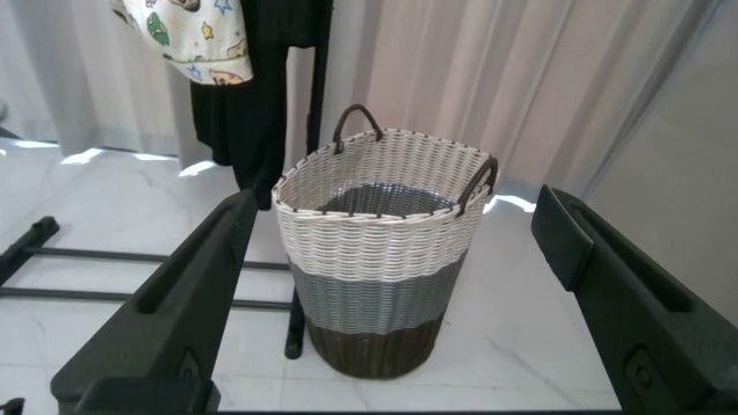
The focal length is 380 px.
- please estimate depth for the spot at pixel <393, 363>
- The z-distance from the camera to the spot at pixel <393, 363> is 32.8 in.
- Distance of the spot at pixel <98, 196> from camera < 70 in? Write 1 for yes and 0 for no.
- 1
- For the log: distance between the spot at pixel <515, 220> and the spot at pixel <34, 315>?
- A straight line from the spot at pixel <515, 220> to the spot at pixel <34, 315> would be 58.6 in long.
- Where along the depth axis is the spot at pixel <515, 220>, counting from the camera?
- The spot at pixel <515, 220> sits 58.0 in from the camera.
- Check if the spot at pixel <515, 227> is closer to camera than the spot at pixel <234, 361>. Write 1 for yes and 0 for no.
- 0
- Checking: how far is the spot at pixel <19, 131> from my camera right now?
- The z-distance from the camera to the spot at pixel <19, 131> is 55.1 in.
- how far is it the spot at pixel <19, 131> to the spot at pixel <515, 227>
- The spot at pixel <19, 131> and the spot at pixel <515, 227> sit about 75.5 in from each other.
- Give the depth of the spot at pixel <34, 315> relative to the camera.
- From the lens, the spot at pixel <34, 315> is about 32.9 in away.
